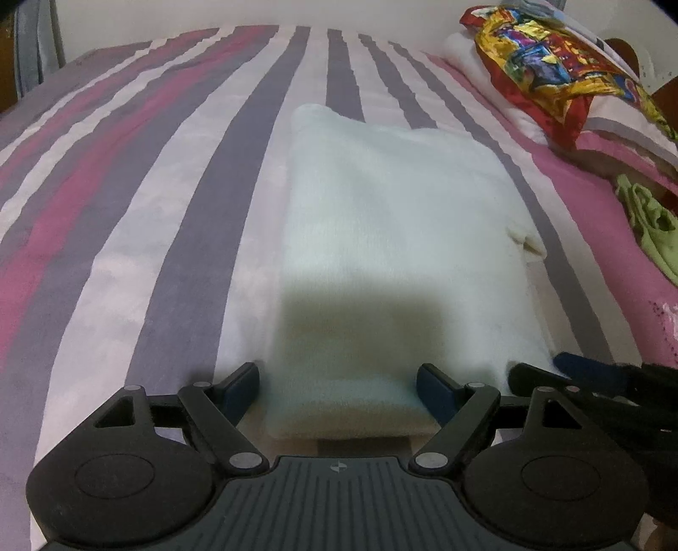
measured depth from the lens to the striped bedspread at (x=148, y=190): 210 mm
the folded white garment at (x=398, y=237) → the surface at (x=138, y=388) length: 156 mm
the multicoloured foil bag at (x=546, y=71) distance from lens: 378 mm
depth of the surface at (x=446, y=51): 734 mm
